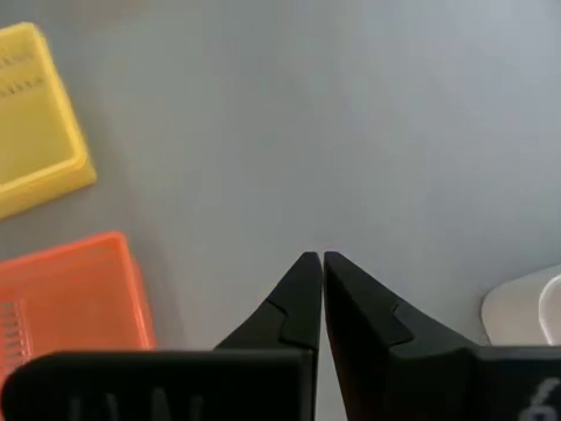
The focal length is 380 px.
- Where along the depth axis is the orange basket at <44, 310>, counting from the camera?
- 27.6 cm from the camera.
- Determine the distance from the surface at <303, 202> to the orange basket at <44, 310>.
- About 20.3 cm.
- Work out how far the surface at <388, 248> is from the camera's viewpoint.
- Around 29.8 cm.
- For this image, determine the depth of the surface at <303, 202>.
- Approximately 30.4 cm.
